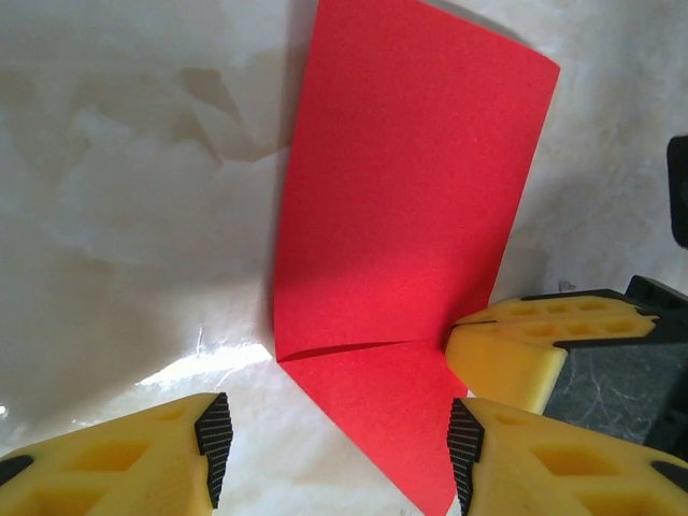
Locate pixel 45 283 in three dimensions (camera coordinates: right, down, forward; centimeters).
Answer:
(-6.1, 0.4, 8.7)

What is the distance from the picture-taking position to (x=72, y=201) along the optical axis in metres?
0.086

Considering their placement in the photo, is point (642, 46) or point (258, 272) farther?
point (642, 46)

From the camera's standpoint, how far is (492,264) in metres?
0.163

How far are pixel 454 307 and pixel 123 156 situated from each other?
0.118m

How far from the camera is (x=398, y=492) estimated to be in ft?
0.557

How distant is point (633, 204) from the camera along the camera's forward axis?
21.1 cm

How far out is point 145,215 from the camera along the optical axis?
94 millimetres

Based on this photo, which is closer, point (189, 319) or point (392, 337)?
point (189, 319)

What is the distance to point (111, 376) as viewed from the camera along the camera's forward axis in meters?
0.099

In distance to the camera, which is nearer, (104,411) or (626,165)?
(104,411)

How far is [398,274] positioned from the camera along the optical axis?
0.137m

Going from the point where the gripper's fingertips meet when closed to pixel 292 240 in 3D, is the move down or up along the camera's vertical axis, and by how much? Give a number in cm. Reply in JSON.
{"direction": "up", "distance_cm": 4.0}

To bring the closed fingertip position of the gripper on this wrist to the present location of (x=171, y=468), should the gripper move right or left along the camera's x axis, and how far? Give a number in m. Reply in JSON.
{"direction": "left", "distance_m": 0.026}

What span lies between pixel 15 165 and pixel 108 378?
5.0cm

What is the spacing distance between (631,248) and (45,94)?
257 millimetres

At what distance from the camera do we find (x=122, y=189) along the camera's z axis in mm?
90

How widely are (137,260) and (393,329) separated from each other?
0.083 m

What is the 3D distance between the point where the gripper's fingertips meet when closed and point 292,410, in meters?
0.041

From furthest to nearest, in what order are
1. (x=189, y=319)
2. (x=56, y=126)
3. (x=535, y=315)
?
1. (x=535, y=315)
2. (x=189, y=319)
3. (x=56, y=126)

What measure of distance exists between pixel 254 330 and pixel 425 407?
8.3 cm

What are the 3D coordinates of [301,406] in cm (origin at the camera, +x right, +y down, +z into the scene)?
(-1.1, 4.5, 13.2)

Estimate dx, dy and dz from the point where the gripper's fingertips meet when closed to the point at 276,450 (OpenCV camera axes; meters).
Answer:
(-0.020, 0.025, 0.037)

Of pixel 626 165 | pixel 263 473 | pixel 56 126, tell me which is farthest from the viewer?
pixel 626 165

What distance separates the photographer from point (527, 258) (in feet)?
0.571

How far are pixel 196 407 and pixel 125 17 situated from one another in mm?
78

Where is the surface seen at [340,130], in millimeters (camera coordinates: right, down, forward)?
(1, -35, 113)
